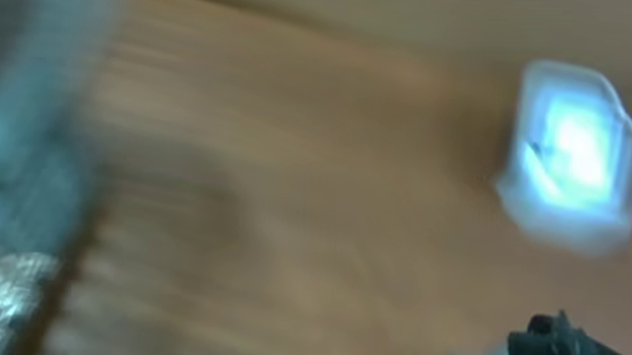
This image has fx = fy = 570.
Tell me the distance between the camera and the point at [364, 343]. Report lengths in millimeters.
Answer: ~534mm
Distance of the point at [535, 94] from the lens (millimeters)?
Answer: ~600mm
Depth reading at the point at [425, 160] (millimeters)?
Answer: ~626mm
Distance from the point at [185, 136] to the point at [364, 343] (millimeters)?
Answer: ~272mm
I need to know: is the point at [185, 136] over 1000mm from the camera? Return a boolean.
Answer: false
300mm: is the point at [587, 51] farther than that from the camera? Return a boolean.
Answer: true
